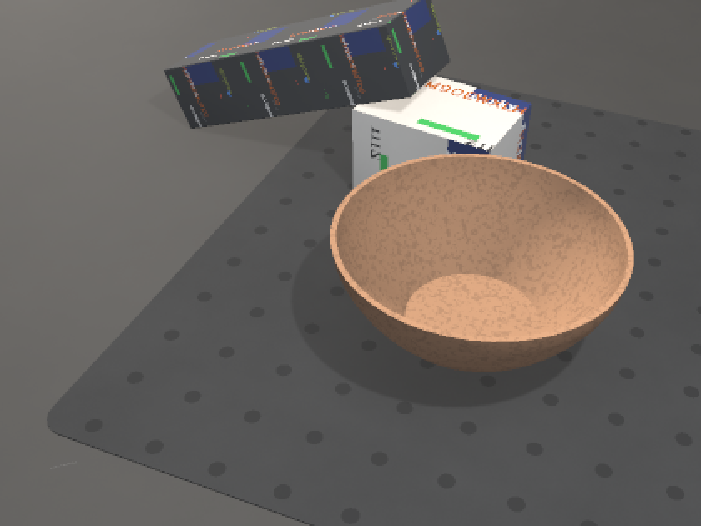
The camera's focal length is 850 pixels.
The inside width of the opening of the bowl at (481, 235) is 13.4 centimeters.
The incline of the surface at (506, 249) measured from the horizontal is 48 degrees.
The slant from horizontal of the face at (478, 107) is 0 degrees.
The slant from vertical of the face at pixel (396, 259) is 41 degrees.
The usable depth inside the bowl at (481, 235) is 5.3 centimeters.
